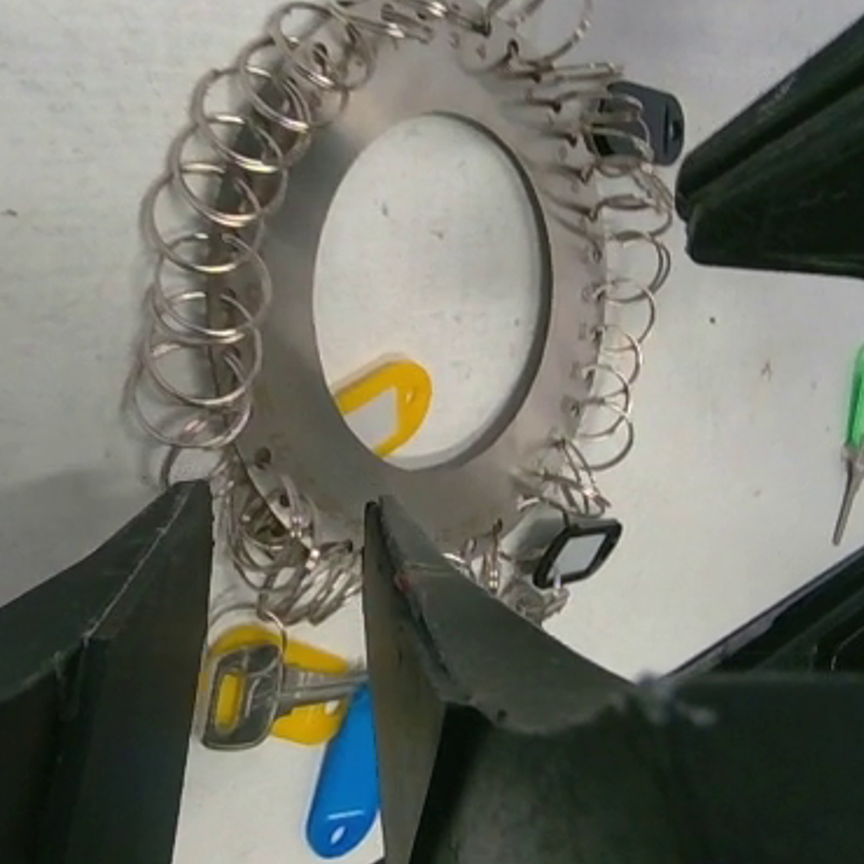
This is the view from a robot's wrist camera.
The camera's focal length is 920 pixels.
tool tip to the yellow tag at (395, 374), distance please
(in mm) Tell me briefly.
About 77mm.
